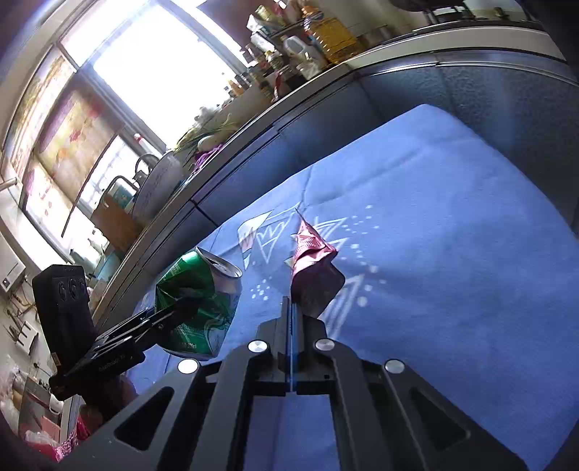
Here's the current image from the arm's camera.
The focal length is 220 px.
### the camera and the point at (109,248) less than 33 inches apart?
No.

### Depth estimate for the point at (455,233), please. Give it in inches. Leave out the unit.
5.3

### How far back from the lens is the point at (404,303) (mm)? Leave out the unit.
138

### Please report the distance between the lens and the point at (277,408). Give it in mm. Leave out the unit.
154

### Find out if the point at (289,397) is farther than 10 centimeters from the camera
Yes.

